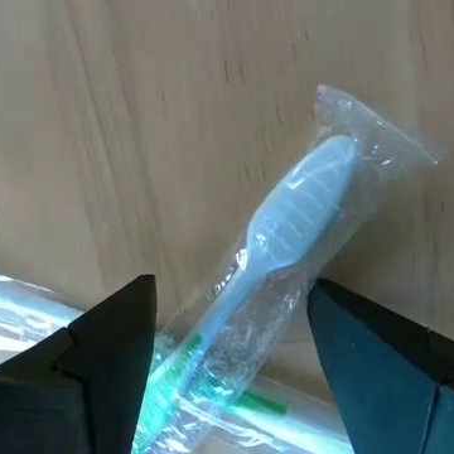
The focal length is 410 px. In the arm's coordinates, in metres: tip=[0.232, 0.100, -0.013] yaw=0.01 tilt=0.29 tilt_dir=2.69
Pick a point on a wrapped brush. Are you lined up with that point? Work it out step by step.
Wrapped brush: at (278, 273)
Going straight down, the gripper lands at: (235, 301)
Error right in the picture ≈ 0.012 m
Error up in the picture ≈ 0.015 m
Picture right, in the arm's axes = (cos(yaw), sin(yaw)) = (cos(0.01), sin(0.01)) = (1.000, 0.010)
Picture up, in the arm's axes = (-sin(yaw), cos(yaw)) = (-0.010, 1.000)
Move = error right * picture right + error up * picture up = 0.012 * (1.000, 0.010) + 0.015 * (-0.010, 1.000) = (0.012, 0.015) m
Target = tip + move = (0.232, 0.100) + (0.012, 0.015) = (0.244, 0.115) m
Distance to move = sqrt(0.012^2 + 0.015^2) = 0.019 m
Lined up (within 0.02 m)? 0.019 < 0.02, so yes
